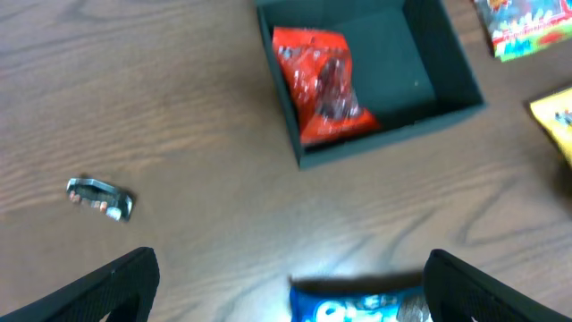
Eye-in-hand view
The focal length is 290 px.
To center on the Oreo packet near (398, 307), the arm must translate right.
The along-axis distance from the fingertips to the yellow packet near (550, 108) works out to 0.27 m.
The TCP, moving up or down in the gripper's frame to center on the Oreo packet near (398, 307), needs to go 0.19 m down.
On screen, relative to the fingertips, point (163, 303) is lower.
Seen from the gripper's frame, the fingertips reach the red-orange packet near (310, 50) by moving 0.03 m right, 0.04 m up and 0.29 m forward.
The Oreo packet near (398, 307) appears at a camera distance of 0.29 m.
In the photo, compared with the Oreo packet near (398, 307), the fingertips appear higher.
